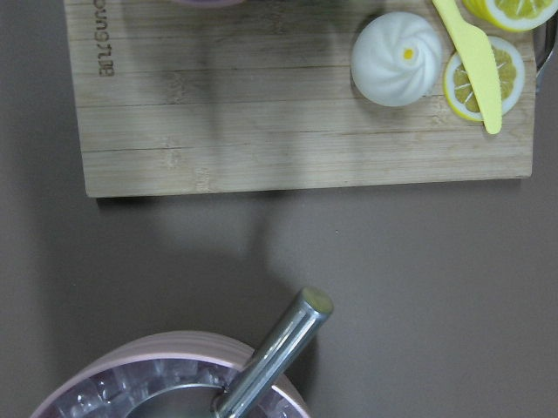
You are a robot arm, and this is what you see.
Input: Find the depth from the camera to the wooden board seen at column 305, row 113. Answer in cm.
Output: 28.3 cm
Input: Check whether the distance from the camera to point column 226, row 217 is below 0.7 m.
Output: Yes
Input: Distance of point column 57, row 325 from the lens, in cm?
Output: 31.5 cm
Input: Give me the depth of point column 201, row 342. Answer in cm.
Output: 24.8 cm
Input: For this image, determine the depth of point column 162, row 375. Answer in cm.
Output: 24.5 cm
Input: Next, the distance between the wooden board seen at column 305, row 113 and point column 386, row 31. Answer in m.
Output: 0.073 m
